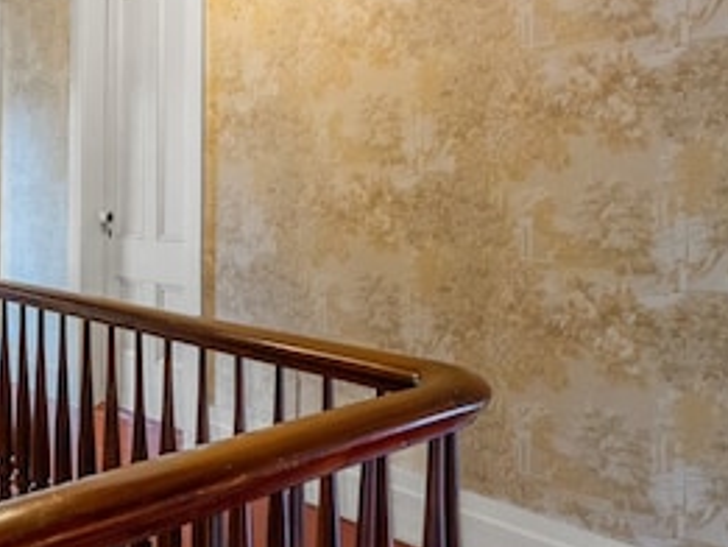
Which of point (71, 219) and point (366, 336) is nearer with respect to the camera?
point (366, 336)

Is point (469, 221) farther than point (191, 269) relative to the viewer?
No

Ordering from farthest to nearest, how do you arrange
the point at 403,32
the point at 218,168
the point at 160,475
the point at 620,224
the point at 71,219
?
the point at 71,219 > the point at 218,168 > the point at 403,32 > the point at 620,224 > the point at 160,475

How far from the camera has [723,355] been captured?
2056 millimetres

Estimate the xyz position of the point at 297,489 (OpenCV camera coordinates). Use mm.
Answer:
(-93, 274, 1081)

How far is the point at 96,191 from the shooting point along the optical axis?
3.87 meters

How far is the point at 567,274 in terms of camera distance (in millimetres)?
2300

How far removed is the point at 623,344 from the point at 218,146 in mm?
1737

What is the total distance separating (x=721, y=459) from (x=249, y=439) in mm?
1456

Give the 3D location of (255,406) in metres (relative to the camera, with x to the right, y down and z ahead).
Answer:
(-0.43, 0.50, 3.16)

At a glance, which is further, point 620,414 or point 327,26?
point 327,26

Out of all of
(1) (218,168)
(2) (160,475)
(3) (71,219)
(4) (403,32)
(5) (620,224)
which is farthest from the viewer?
(3) (71,219)

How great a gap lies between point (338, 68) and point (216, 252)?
0.94 meters

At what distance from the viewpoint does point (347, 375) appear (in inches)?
59.4

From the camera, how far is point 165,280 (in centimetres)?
362

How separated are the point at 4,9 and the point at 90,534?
4473mm

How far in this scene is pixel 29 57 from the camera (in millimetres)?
4264

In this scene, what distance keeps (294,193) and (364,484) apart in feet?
6.28

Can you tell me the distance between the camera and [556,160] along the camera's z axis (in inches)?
90.3

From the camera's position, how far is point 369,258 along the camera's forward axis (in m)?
2.74

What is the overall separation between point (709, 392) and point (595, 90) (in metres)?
0.78

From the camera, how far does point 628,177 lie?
216 cm

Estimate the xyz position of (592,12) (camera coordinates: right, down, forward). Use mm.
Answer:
(584, -688, 2188)
